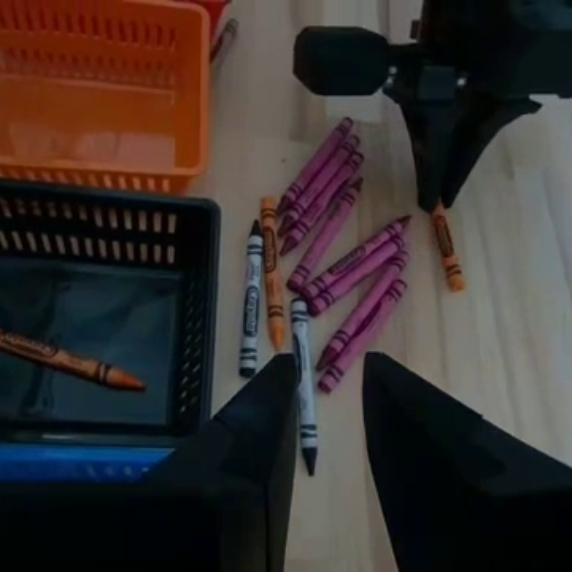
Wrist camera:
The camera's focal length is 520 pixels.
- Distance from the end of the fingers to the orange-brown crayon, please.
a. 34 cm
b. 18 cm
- b
